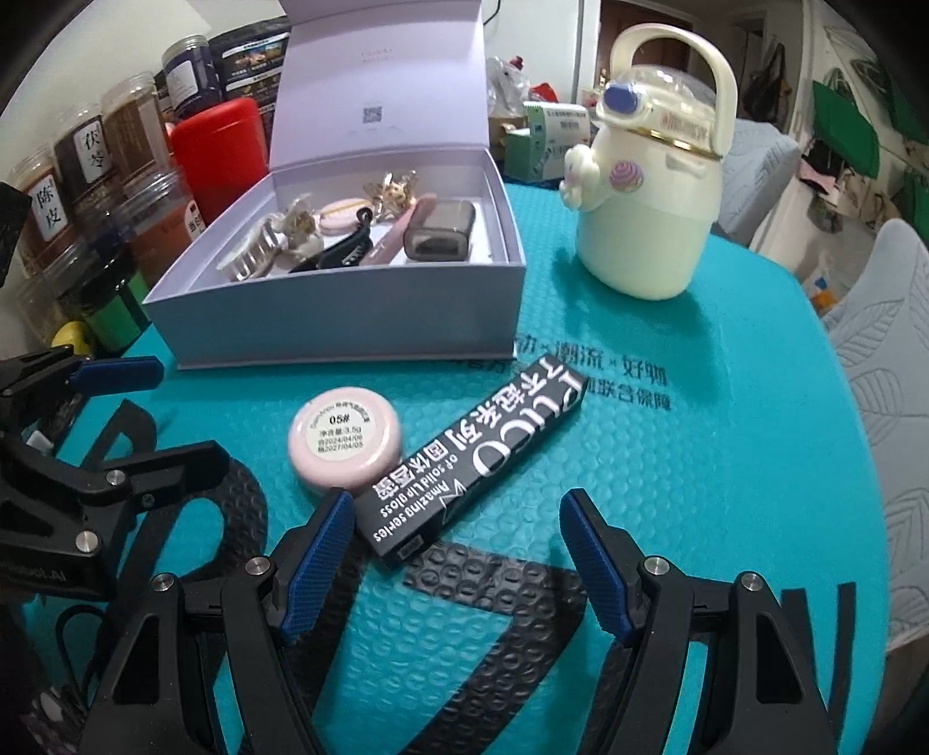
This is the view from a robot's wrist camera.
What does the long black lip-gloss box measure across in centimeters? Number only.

2.7

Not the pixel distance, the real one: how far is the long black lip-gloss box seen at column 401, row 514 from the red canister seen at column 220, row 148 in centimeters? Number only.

34.9

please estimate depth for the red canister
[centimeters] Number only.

21.5

